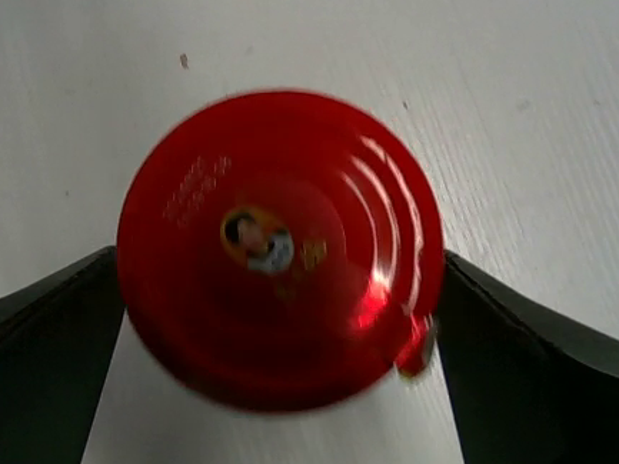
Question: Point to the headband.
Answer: This photo doesn't show any headband.

Question: How far is pixel (203, 62) from me, looking through this camera?
Answer: Maybe 249 millimeters.

Question: Checking: how far is pixel (399, 260) from my camera right now?
Answer: 109 millimeters.

Question: The red-lidded jar at (279, 249) or pixel (576, 63), farther from camera?
Answer: Pixel (576, 63) lies farther out.

